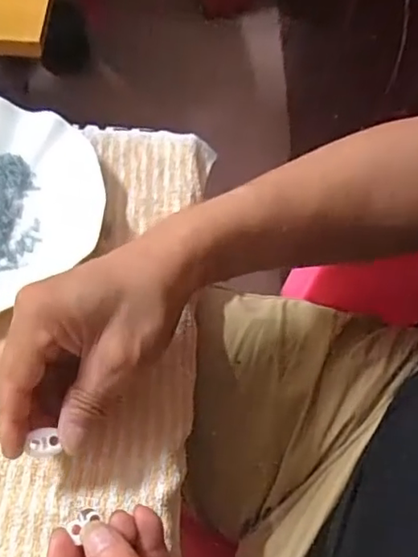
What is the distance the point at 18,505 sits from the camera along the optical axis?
306 millimetres

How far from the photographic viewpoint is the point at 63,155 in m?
0.432

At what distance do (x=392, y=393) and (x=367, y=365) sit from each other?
0.026 meters

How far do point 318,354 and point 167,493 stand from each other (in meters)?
0.158

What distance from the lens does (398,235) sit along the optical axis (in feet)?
1.303

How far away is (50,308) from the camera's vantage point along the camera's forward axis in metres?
0.277

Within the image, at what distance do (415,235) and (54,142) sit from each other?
25.6 centimetres

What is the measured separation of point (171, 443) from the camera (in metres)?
0.348

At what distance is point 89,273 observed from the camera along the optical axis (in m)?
0.299

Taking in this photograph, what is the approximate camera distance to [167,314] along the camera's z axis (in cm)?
30.1

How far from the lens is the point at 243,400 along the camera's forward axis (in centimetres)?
44.1

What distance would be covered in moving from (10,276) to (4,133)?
12.0 cm

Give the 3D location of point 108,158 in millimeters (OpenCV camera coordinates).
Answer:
(-78, -88, 460)

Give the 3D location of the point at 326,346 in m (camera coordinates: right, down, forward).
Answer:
(0.082, 0.051, 0.422)

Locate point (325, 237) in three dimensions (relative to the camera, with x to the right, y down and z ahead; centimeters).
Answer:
(7.0, -2.2, 38.6)

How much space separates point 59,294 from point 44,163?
182 millimetres

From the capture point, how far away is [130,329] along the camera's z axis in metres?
0.290
